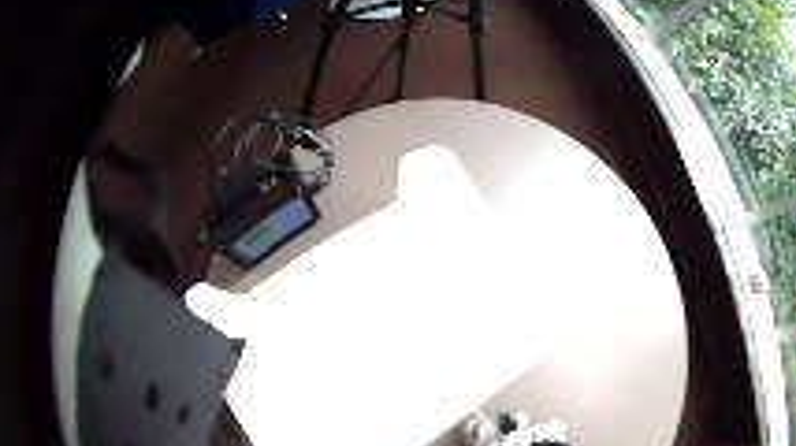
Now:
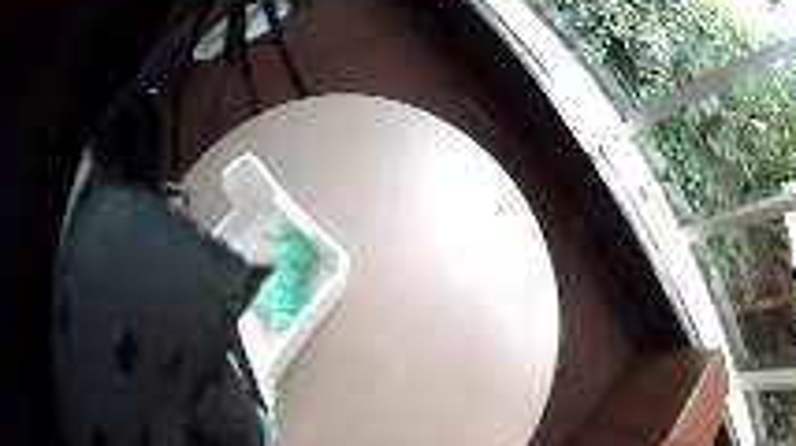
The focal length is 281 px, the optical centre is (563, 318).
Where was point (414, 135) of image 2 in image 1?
[589, 191]
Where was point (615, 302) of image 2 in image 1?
[697, 386]
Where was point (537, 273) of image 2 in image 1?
[672, 364]
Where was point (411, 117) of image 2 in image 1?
[586, 168]
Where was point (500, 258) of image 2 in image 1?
[646, 343]
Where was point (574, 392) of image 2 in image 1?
out of view
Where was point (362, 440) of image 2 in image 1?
out of view
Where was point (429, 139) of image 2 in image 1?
[602, 199]
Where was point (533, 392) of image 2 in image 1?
out of view
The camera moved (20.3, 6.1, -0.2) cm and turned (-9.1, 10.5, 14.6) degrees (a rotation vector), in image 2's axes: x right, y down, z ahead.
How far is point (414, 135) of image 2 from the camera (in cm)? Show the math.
In image 1: (589, 191)
Lens distortion: too large to triangulate
Estimated depth ≈ 49.5 cm
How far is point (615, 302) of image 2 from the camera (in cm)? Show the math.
In image 1: (697, 386)
Lens distortion: too large to triangulate
Estimated depth ≈ 154.9 cm
